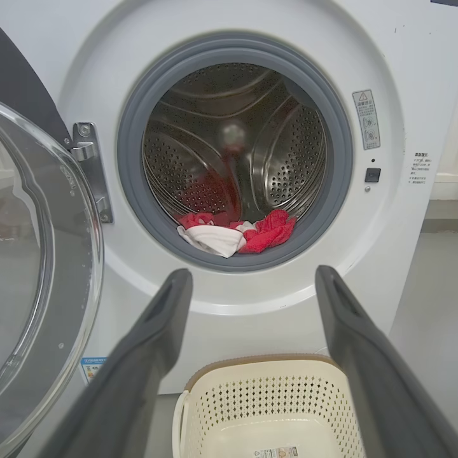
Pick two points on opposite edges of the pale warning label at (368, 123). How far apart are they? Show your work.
Actual size: about 7.7 cm
Edges: (362, 91), (373, 148)
Size in the image = sqrt((373 - 362)^2 + (148 - 91)^2) = 58 px
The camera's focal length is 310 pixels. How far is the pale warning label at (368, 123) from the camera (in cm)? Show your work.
Distance = focal length * actual size / size in the image = 310 * 7.7 / 58 = 41.2 cm
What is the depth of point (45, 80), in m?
0.345
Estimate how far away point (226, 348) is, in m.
0.537
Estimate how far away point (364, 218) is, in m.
0.476
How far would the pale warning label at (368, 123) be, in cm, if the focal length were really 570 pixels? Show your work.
Distance = focal length * actual size / size in the image = 570 * 7.7 / 58 = 75.7 cm
